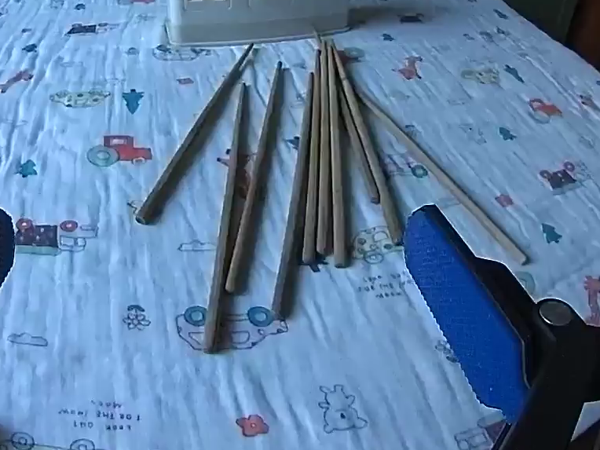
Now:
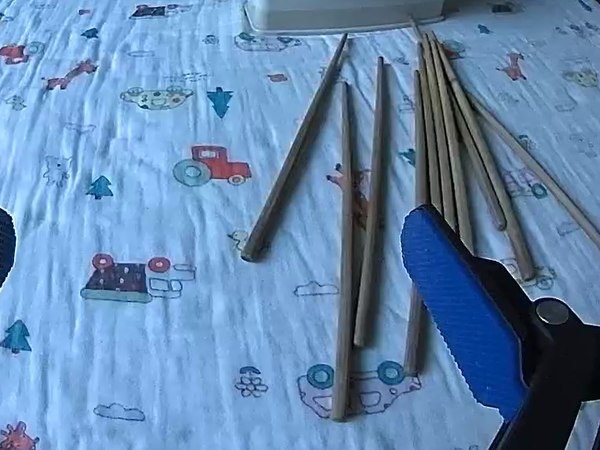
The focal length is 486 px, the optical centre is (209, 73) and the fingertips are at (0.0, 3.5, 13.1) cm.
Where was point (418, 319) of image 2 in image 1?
[286, 273]
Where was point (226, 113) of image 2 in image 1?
[137, 109]
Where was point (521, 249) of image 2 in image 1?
[392, 219]
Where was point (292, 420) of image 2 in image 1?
[169, 350]
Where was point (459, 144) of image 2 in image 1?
[341, 133]
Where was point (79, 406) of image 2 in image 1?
out of view
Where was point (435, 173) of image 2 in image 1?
[315, 156]
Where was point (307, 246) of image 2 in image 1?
[193, 213]
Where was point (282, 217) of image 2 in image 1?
[174, 190]
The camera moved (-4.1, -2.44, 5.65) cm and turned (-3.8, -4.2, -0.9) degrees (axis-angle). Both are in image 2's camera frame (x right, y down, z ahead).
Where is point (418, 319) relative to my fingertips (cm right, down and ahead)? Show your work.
Match in image 1: (286, 273)
Lens distortion: too large to triangulate
Estimated depth ≈ 19.5 cm
Right of the camera ≈ 10.0 cm
Down from the camera ≈ 11.8 cm
Offset = (right, down, depth) − fingertips = (10.0, 11.8, 19.5) − (0.0, 3.5, 13.1) = (10.0, 8.3, 6.4) cm
Would the fingertips close on that exact spot? no
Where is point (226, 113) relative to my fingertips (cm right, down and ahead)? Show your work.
Match in image 1: (137, 109)
Lens distortion: small
Without the rotation = (137, 109) rotated by (3.8, 4.2, 0.9) degrees = (173, 76)
Shift in x = 173 − 226 = -53 px
Pixels from centre = 173 − 209 = -36 px
Depth = (focal length × move right − pixels from centre × move ahead) / shift = (486 × (-4.1) − (-36) × 5.65) / (-53) = (-1992.6 − (-203.4)) / (-53) = -1789.2 / (-53) = 33.8 cm
Right of the camera = (x − centre x) × depth / focal length = (226 − 209) × 33.8 / 486 = 1.2 cm
Down from the camera = (y − centre y) × depth / focal length = (113 − 73) × 33.8 / 486 = 2.8 cm
Offset = (right, down, depth) − fingertips = (1.2, 2.8, 33.8) − (0.0, 3.5, 13.1) = (1.2, -0.7, 20.7) cm
Would the fingertips close on that exact spot? no
